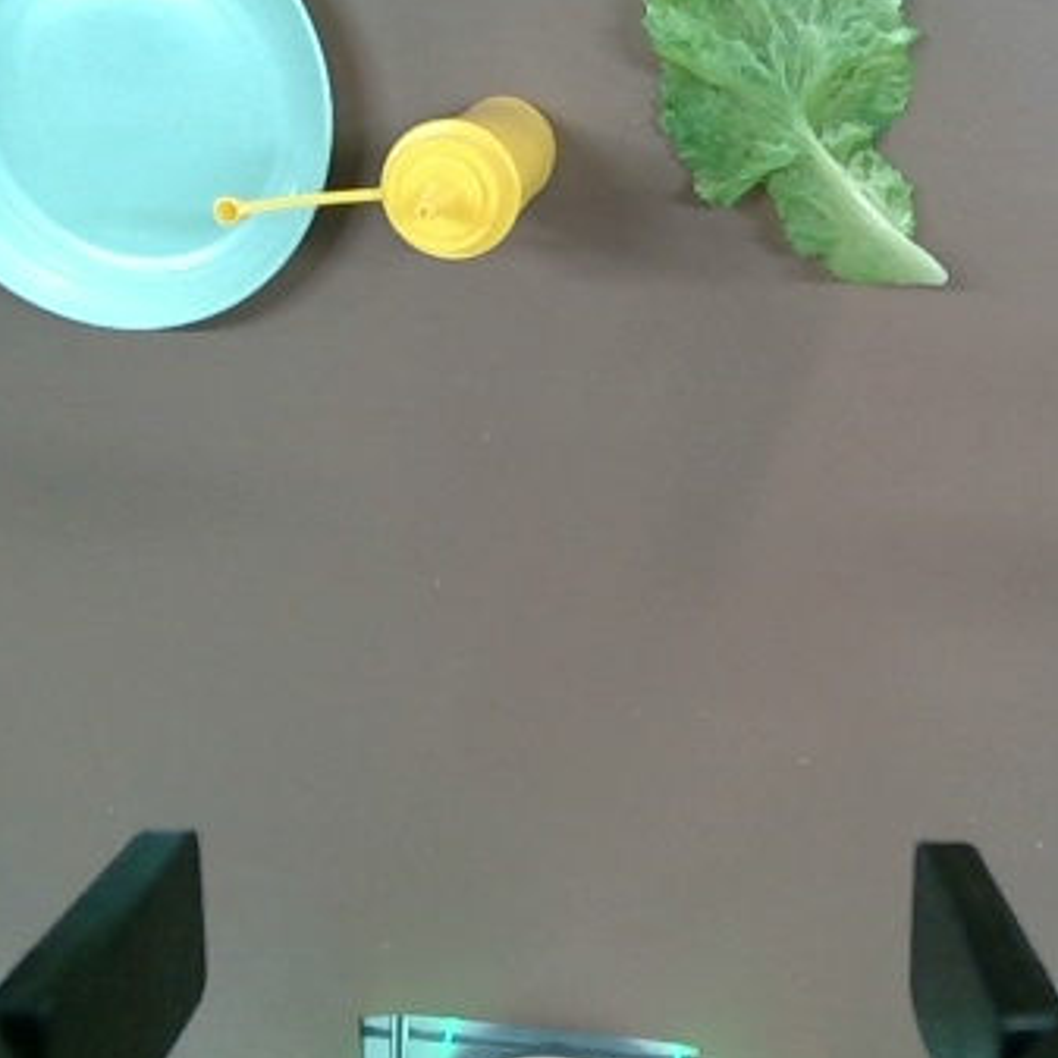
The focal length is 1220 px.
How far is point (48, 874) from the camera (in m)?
0.68
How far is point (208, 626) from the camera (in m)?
0.63
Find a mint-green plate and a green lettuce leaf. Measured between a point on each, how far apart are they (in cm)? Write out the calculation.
Mint-green plate: at (98, 51), depth ≈ 53.6 cm
Green lettuce leaf: at (783, 36), depth ≈ 51.0 cm
Gap across the image ≈ 30.0 cm
Depth gap = 53.6 - 51.0 = 2.6 cm
Distance = sqrt(gap across the image^2 + depth gap^2) = sqrt(30.0^2 + 2.6^2) = 30.1 cm
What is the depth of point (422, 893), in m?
0.68
